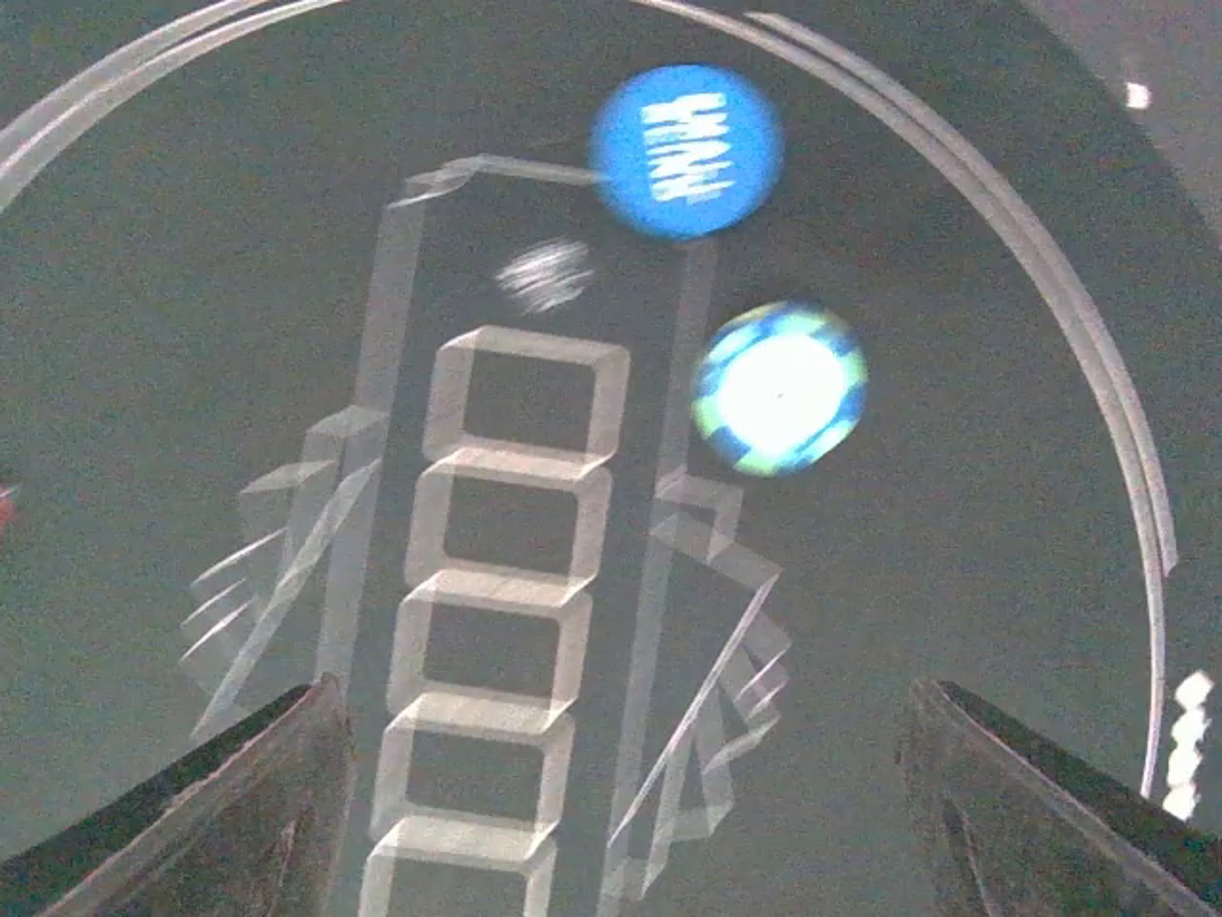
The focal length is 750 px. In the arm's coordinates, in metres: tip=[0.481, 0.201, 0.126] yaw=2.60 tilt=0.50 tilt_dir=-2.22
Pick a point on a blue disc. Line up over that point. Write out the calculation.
Blue disc: pixel (684, 144)
Where the gripper would land: (600, 597)
Gap right in the image ~ 0.025 m
Gap up in the image ~ 0.127 m
Image right, in the arm's axes = (cos(yaw), sin(yaw)) = (cos(2.60), sin(2.60)) = (-0.857, 0.516)
Image up, in the arm's axes = (-sin(yaw), cos(yaw)) = (-0.516, -0.857)
Move = gap right * image right + gap up * image up = 0.025 * (-0.857, 0.516) + 0.127 * (-0.516, -0.857) = (-0.087, -0.096) m
Target = tip + move = (0.481, 0.201) + (-0.087, -0.096) = (0.394, 0.105) m
Length of the move = sqrt((-0.087)**2 + (-0.096)**2) = 0.130 m
Lined up before the move (within 0.02 m)? 0.130 >= 0.02, so no
